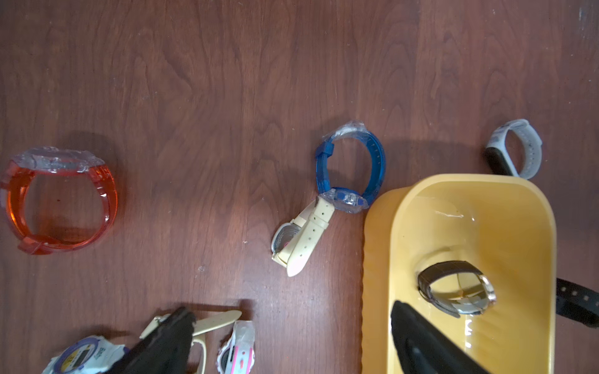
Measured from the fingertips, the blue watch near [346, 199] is 4.3 in away.
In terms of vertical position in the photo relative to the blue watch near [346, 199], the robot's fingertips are further down.
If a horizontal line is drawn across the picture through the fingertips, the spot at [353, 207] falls above it.
